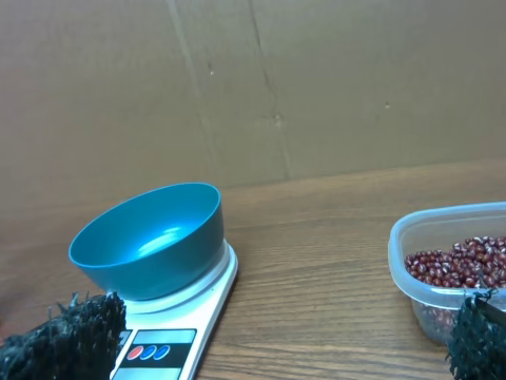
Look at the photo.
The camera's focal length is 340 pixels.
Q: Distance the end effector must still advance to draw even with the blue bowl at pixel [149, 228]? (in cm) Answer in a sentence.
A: It's 31.4 cm.
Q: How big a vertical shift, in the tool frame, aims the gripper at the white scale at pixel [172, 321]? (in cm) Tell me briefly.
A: 19.2 cm down in the tool frame.
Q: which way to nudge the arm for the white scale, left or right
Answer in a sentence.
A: It's left for the white scale.
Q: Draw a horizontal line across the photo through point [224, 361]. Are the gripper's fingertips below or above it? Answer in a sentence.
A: The gripper's fingertips appear above point [224, 361] in the photo.
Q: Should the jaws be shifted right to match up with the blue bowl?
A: nope
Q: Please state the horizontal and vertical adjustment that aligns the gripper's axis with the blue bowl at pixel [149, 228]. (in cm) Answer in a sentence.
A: The gripper should go 19.1 cm left and 16.3 cm down.
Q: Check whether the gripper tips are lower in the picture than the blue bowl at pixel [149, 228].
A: Yep.
